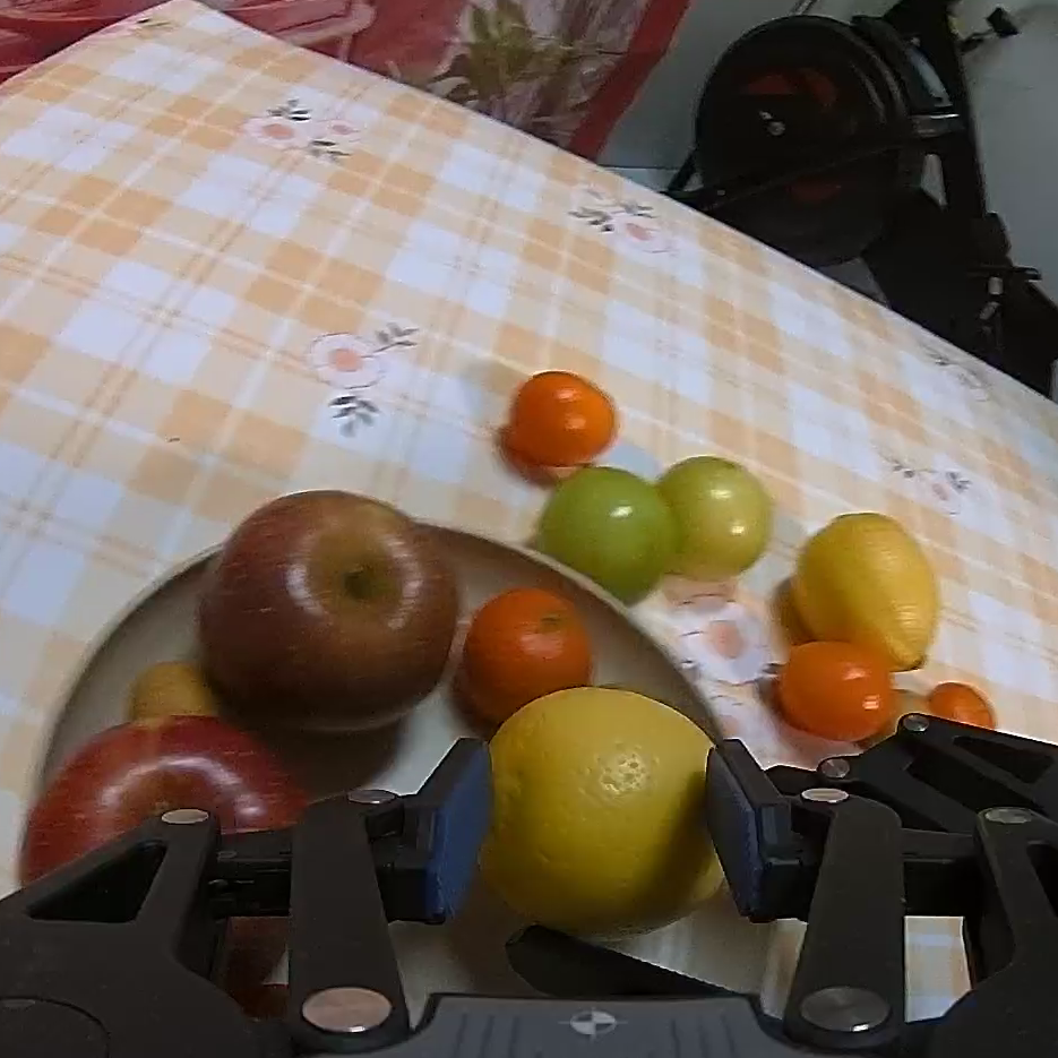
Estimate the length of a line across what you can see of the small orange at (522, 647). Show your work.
Physical size ~ 3.7 cm
Edge pixels: (457, 677), (580, 622)
Size in pixels = sqrt((580 - 457)**2 + (677 - 622)**2) = 135 px
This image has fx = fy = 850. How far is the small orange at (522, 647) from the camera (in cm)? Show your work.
Depth = focal length * physical size / size in pixels = 850 * 3.7 / 135 = 23.3 cm
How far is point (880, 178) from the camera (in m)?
1.244
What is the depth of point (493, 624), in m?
0.228
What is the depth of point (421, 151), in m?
0.421
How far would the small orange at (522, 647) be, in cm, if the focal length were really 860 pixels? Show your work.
Depth = focal length * physical size / size in pixels = 860 * 3.7 / 135 = 23.6 cm
